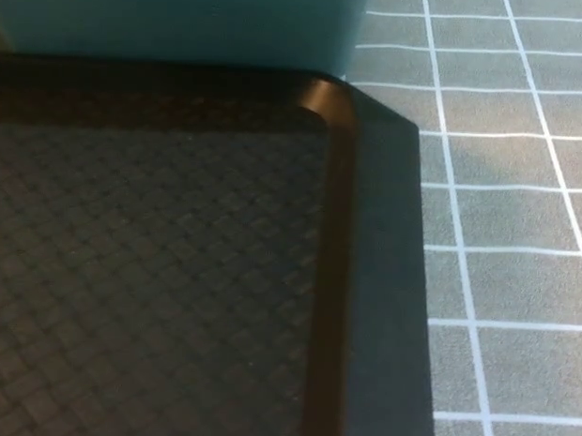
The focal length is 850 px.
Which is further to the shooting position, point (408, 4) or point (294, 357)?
point (408, 4)

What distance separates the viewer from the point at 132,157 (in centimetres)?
36.7

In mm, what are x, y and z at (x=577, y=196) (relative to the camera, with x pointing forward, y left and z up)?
(348, -119, 9)

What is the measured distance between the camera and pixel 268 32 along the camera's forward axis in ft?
1.288

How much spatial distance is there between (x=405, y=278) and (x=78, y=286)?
0.383 feet

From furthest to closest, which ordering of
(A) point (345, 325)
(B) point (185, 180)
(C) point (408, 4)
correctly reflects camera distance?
1. (C) point (408, 4)
2. (B) point (185, 180)
3. (A) point (345, 325)

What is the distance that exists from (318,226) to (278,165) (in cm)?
4.5

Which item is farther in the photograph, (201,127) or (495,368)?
(201,127)

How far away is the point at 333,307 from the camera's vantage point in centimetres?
29.0

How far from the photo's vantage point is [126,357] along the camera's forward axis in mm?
279

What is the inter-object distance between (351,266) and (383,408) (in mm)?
58

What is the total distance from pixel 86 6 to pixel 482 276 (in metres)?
0.216

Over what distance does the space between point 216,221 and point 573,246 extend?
0.138 metres

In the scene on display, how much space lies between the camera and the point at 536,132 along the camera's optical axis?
385 mm

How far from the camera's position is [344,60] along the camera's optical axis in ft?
1.345

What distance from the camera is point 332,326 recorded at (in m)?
0.283

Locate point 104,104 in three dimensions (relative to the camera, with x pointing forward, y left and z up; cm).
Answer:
(39.8, 8.6, 5.2)

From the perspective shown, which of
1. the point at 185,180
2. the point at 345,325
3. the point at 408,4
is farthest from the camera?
the point at 408,4

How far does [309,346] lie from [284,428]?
33 mm

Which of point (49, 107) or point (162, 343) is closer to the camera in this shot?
point (162, 343)

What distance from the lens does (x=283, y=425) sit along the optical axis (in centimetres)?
25.6

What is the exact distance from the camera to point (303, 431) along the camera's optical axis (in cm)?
25.4

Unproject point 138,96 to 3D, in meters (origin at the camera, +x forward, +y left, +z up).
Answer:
(0.404, 0.071, 0.057)
